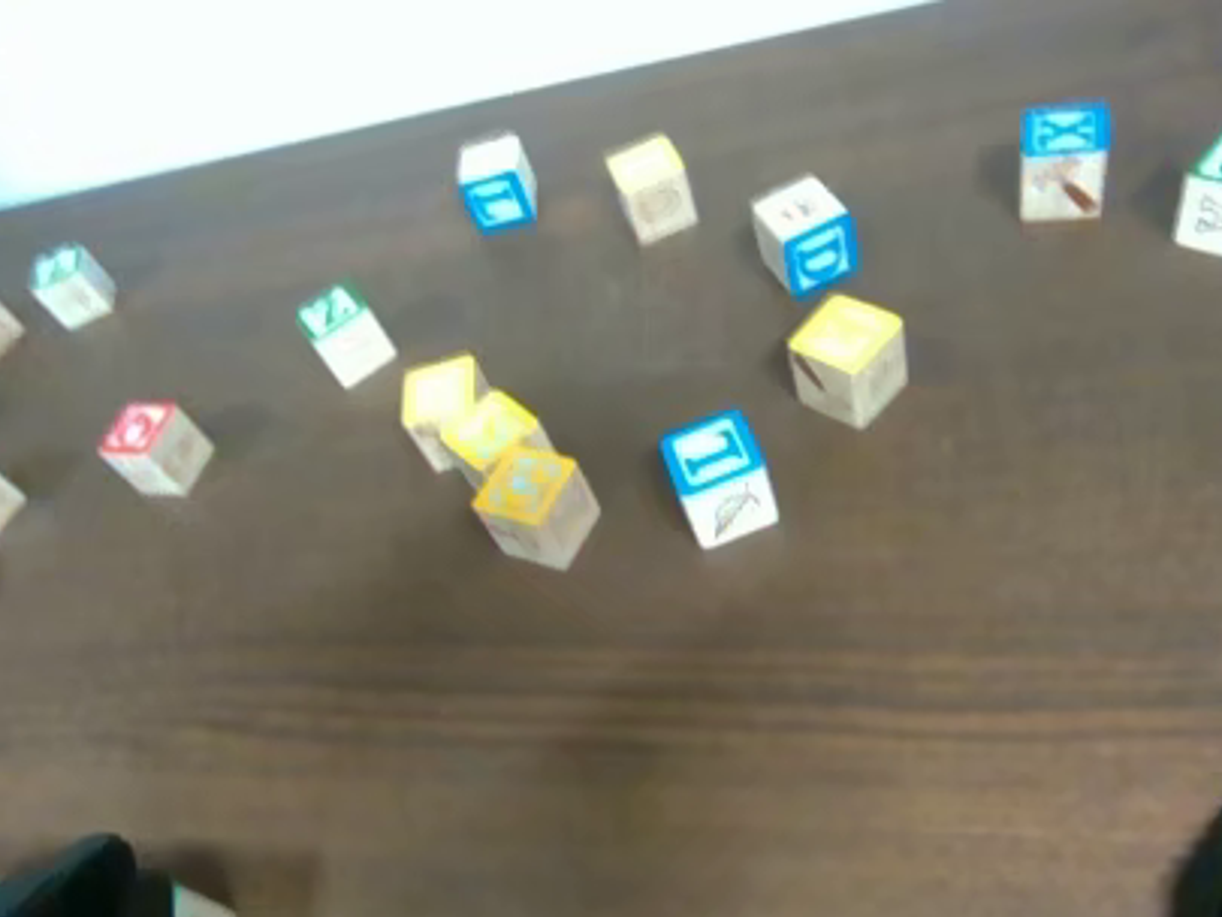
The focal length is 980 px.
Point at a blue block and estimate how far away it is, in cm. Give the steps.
Location: (1066, 131)
Opposite edges: (1024, 129), (1108, 129)
Apparent size = 1108 − 1024 = 84 px
Actual size ≈ 3.1 cm
Distance from the camera = focal length × actual size ÷ apparent size = 980 × 3.1 ÷ 84 = 36.2 cm
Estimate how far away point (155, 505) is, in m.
0.459
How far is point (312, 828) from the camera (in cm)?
33.2
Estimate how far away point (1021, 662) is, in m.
0.294
